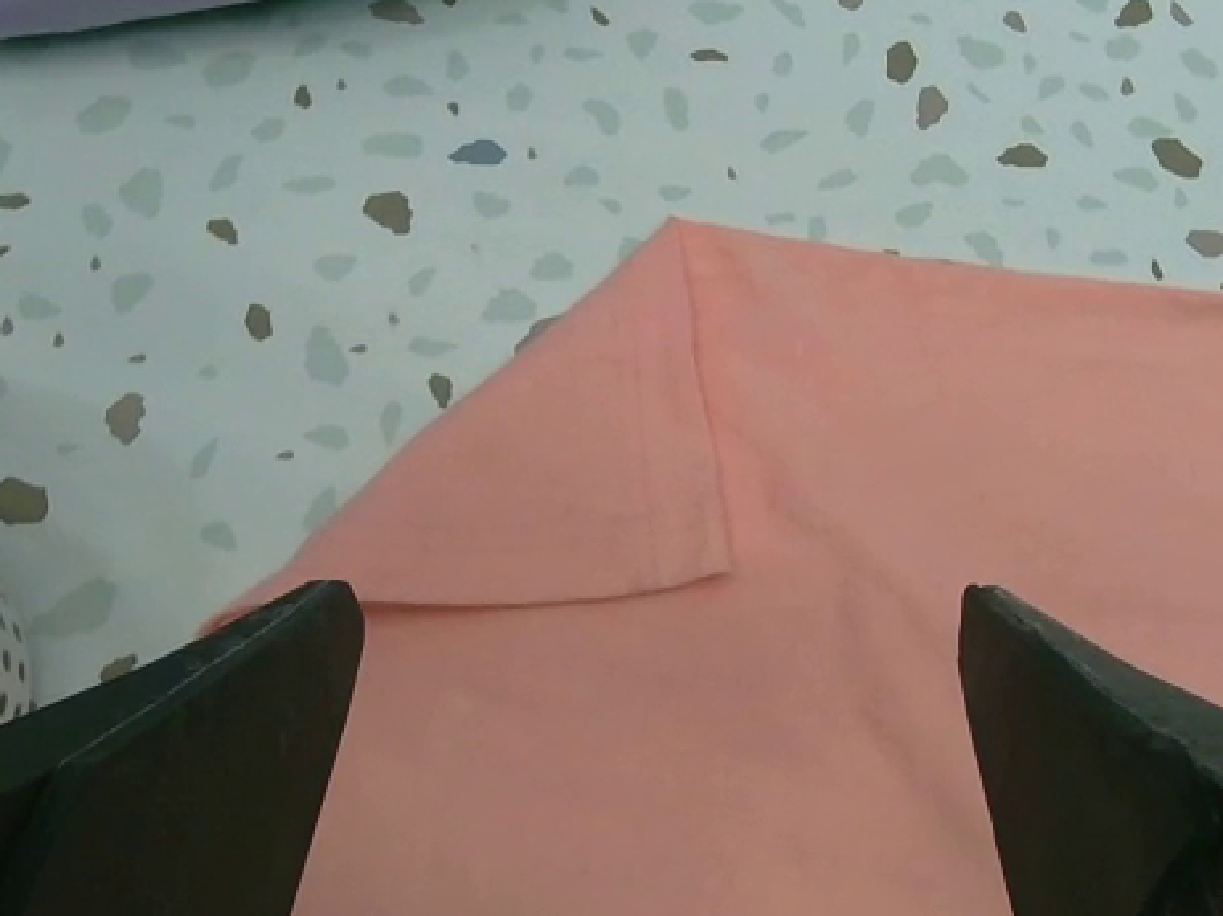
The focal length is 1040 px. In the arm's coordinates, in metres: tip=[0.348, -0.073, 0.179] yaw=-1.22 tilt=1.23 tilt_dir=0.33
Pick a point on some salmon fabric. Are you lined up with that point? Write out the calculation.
Salmon fabric: pixel (657, 800)
Where the gripper would land if lowered vertically: (642, 739)
Gap right in the picture ≈ 0.005 m
Gap up in the picture ≈ -0.018 m
Picture right, in the arm's axes = (cos(yaw), sin(yaw)) = (cos(-1.22), sin(-1.22)) = (0.344, -0.939)
Picture up, in the arm's axes = (-sin(yaw), cos(yaw)) = (0.939, 0.344)
Move = gap right × picture right + gap up × picture up = 0.005 × (0.344, -0.939) + (-0.018) × (0.939, 0.344) = (-0.015, -0.011) m
Goal = tip + move = (0.348, -0.073) + (-0.015, -0.011) = (0.333, -0.084) m
Distance to move = √((-0.015)² + (-0.011)²) = 0.019 m
Lined up (within 0.02 m)? 0.019 < 0.02, so yes
